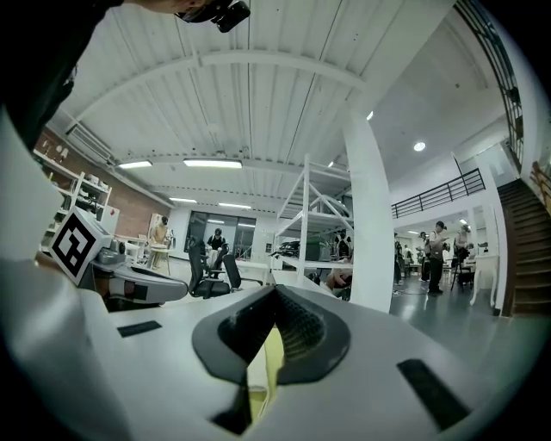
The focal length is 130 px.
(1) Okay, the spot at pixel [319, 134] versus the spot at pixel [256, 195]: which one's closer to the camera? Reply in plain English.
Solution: It's the spot at pixel [319, 134].
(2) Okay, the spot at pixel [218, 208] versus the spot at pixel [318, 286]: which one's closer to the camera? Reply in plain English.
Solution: It's the spot at pixel [318, 286].
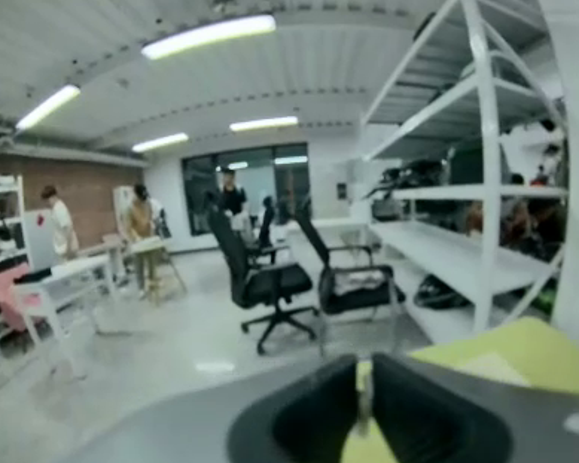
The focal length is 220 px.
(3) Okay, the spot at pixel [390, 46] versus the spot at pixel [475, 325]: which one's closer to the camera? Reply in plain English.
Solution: It's the spot at pixel [475, 325].
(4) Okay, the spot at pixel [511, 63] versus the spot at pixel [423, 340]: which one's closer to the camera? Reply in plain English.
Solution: It's the spot at pixel [511, 63].
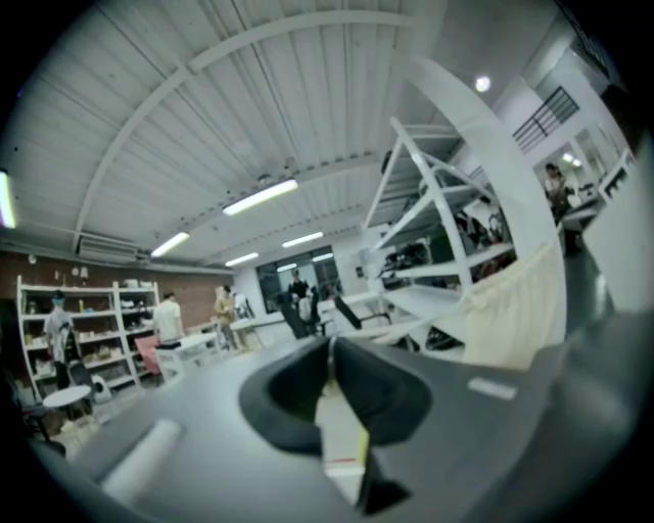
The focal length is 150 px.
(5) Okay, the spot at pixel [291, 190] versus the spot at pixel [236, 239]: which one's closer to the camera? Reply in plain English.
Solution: It's the spot at pixel [291, 190].
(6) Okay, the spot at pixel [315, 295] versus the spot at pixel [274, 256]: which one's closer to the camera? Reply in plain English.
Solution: It's the spot at pixel [315, 295].
